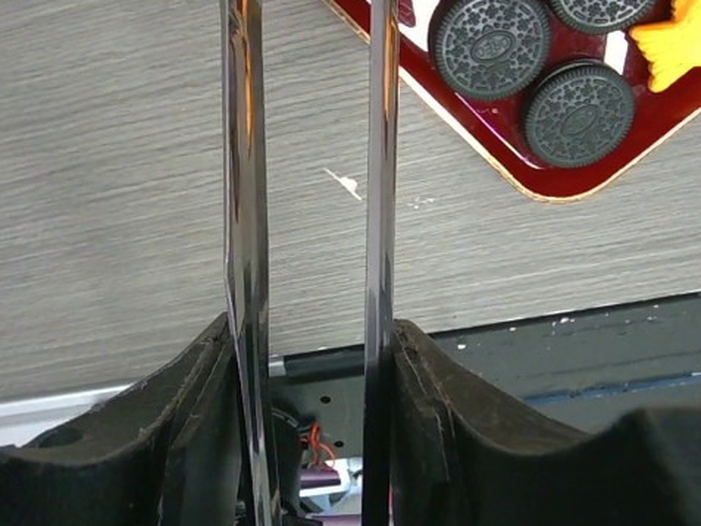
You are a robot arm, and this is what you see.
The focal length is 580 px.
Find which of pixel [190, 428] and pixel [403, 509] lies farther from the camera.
Pixel [403, 509].
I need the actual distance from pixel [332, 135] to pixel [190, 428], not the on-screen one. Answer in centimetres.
20.1 cm.
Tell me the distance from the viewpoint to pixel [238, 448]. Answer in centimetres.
12.2 cm.
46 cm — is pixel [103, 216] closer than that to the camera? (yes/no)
Yes.
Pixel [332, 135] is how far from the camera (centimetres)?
26.2 cm.
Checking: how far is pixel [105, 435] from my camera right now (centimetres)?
6.9 cm.
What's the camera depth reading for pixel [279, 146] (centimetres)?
26.4 cm.
